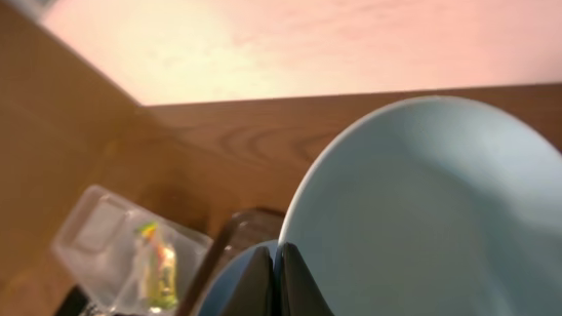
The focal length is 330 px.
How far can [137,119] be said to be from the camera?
1.026 meters

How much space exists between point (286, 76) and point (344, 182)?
1.518ft

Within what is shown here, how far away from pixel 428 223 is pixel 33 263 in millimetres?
1066

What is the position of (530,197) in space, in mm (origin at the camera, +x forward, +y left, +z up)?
(127, -93, -15)

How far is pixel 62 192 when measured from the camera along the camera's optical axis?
0.922 m

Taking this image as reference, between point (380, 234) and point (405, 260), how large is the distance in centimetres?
1.5

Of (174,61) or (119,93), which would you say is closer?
(174,61)

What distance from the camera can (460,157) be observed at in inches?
5.17

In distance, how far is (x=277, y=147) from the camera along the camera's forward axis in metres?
0.561

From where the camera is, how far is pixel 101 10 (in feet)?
2.162

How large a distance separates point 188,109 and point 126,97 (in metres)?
0.305

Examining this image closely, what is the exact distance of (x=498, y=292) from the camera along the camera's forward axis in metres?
0.136

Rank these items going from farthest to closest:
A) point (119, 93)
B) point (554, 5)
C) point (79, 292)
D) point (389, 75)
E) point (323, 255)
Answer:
point (119, 93), point (79, 292), point (389, 75), point (554, 5), point (323, 255)

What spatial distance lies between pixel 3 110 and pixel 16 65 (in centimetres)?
12.0

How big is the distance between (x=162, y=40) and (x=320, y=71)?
34.2cm

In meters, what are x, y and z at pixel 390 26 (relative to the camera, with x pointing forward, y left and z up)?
(0.388, -0.127, 0.154)

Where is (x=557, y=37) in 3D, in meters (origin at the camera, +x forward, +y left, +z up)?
(0.319, -0.261, 0.114)

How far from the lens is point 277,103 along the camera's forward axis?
2.082ft

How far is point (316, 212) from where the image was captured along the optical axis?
0.124 meters

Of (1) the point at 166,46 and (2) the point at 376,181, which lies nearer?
(2) the point at 376,181

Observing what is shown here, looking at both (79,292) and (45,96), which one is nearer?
(79,292)

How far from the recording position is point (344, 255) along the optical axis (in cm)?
12.8

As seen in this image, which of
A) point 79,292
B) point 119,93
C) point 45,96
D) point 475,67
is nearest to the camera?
point 475,67
